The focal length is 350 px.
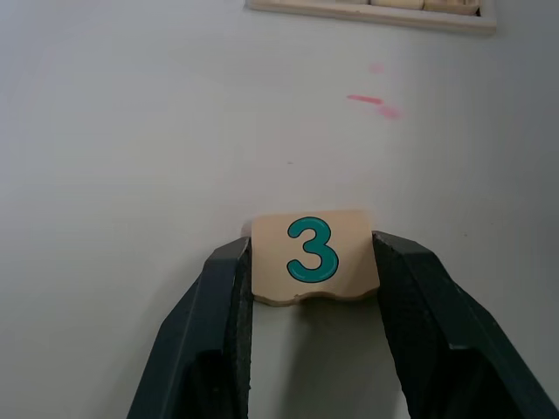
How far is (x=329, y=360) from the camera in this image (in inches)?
3.38

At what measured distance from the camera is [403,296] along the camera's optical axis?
7.4cm

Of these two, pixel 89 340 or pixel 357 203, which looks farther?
pixel 357 203

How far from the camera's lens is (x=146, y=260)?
10.1cm

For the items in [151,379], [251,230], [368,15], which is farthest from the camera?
[368,15]

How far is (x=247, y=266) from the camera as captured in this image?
0.09 metres

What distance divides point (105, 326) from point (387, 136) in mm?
111

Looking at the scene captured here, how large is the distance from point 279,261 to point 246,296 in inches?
0.61

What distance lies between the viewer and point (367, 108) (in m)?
0.14

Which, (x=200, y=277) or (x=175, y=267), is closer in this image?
(x=200, y=277)

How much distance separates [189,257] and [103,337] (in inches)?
1.19

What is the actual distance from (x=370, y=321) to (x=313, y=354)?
1.8 centimetres

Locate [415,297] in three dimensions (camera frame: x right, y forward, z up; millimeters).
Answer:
(27, 68, -18)

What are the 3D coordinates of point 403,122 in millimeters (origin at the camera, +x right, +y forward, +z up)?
(48, 132, 33)

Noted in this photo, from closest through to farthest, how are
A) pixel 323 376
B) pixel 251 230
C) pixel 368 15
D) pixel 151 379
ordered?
pixel 151 379 → pixel 323 376 → pixel 251 230 → pixel 368 15

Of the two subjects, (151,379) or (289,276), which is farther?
(289,276)

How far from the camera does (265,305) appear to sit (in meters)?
0.09

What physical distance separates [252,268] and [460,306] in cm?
5.1

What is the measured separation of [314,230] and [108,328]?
2.43 inches

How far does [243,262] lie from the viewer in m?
0.08

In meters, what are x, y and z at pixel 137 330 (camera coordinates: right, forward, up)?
(-0.037, 0.090, -0.032)

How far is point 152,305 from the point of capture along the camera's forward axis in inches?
3.69

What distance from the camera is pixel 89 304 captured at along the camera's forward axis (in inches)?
3.69
